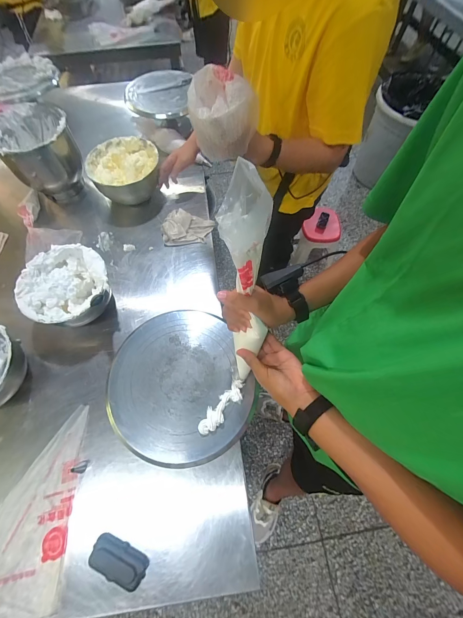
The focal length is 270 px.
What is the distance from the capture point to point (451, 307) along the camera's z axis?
0.795 feet

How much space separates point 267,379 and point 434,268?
0.271 meters

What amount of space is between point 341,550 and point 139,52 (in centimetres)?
250.9

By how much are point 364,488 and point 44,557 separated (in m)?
0.604

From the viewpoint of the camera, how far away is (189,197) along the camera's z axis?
2.956 feet

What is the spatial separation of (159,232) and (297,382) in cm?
61.8

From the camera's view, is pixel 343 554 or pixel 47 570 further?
pixel 343 554

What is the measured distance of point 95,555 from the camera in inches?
20.30

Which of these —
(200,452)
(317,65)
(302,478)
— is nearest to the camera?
(200,452)

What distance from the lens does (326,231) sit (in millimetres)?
1467

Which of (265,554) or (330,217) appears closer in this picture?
(265,554)

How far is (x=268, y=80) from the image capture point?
729mm

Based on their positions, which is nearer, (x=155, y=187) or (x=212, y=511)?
(x=212, y=511)

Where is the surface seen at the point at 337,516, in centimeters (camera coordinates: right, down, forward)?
(43.9, 85.7, 117.6)

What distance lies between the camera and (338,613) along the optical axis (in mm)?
1053

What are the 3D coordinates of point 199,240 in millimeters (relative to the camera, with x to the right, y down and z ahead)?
(-100, -215, 823)

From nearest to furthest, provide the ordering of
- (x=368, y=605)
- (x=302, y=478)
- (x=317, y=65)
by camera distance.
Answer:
(x=317, y=65)
(x=302, y=478)
(x=368, y=605)

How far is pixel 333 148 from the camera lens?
2.038 ft

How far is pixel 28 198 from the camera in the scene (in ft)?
2.642

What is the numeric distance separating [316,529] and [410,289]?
126.5 centimetres

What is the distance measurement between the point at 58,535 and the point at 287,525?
0.948 meters

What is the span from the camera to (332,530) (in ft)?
3.785

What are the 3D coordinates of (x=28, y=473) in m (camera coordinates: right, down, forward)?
(-0.427, 0.341, 0.566)
